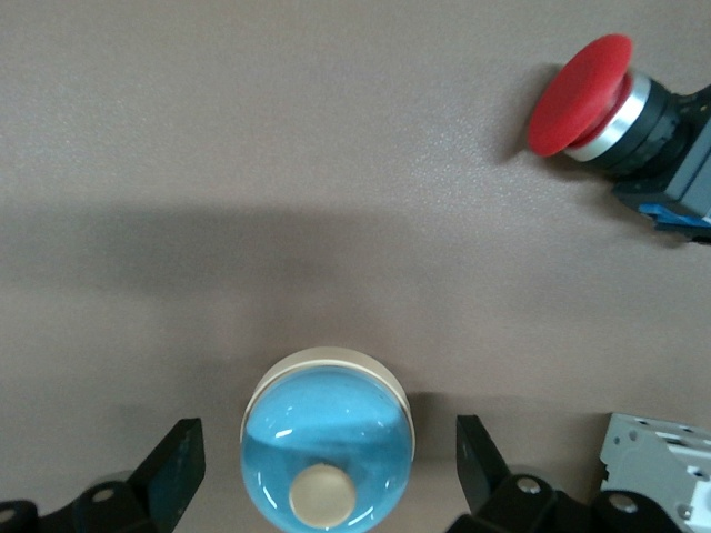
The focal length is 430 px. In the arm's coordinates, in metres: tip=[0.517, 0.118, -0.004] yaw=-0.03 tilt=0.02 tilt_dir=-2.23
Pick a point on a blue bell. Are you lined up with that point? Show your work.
Blue bell: pixel (328, 451)
Spot straight below the gripper: (329, 424)
Offset right in the image ≈ 0.002 m
Offset up in the image ≈ 0.008 m (measured in the arm's xy plane; from this camera angle, the point appears below the landing spot)
Image right, in the arm's axes = (cos(yaw), sin(yaw)) = (cos(-0.03), sin(-0.03)) = (1.000, -0.030)
Image up, in the arm's axes = (-sin(yaw), cos(yaw)) = (0.030, 1.000)
Move = offset right × image right + offset up × image up = 0.002 × (1.000, -0.030) + 0.008 × (0.030, 1.000) = (0.002, 0.008) m
New position = tip + move = (0.517, 0.118) + (0.002, 0.008) = (0.519, 0.126) m
Distance to move = √(0.002² + 0.008²) = 0.008 m
Lined up (within 0.02 m)? 0.008 < 0.02, so yes
